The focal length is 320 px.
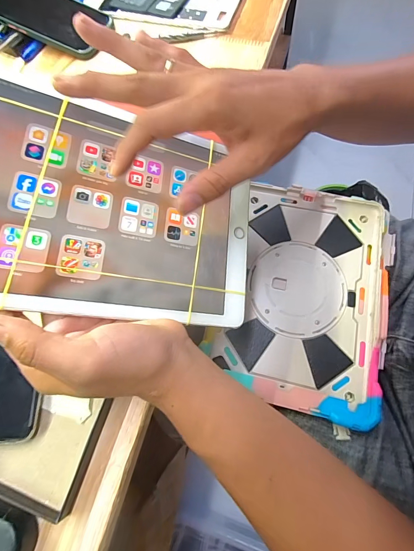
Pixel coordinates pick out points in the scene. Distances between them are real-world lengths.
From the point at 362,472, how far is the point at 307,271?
20.4 centimetres

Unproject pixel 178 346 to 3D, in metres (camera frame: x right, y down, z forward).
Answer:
(-0.019, 0.047, 0.220)

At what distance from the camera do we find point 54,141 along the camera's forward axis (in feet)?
0.748

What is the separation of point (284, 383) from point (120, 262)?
221 millimetres

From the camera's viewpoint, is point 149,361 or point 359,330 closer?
point 149,361

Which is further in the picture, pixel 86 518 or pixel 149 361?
pixel 86 518

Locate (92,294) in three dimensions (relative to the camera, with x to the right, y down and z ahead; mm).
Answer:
(-81, 12, 231)

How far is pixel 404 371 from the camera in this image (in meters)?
0.351

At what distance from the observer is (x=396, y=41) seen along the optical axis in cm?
137.5

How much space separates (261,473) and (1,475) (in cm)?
18.4

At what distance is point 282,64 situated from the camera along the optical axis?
1070 mm

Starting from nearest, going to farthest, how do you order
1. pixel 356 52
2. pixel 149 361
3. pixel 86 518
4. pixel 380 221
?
pixel 149 361
pixel 86 518
pixel 380 221
pixel 356 52

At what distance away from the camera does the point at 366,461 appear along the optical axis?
331mm

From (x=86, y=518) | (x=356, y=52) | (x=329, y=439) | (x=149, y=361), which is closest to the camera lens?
(x=149, y=361)

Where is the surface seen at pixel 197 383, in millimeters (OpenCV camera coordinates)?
(-6, 69, 216)

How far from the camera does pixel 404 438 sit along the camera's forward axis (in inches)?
13.55

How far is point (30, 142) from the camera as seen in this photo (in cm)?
22.1

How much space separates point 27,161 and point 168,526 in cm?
58.3

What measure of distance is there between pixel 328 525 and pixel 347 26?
6.038ft

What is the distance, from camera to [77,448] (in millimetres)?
245

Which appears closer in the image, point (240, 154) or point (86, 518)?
point (240, 154)

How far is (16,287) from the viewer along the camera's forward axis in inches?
8.26

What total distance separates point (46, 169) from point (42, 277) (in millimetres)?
78
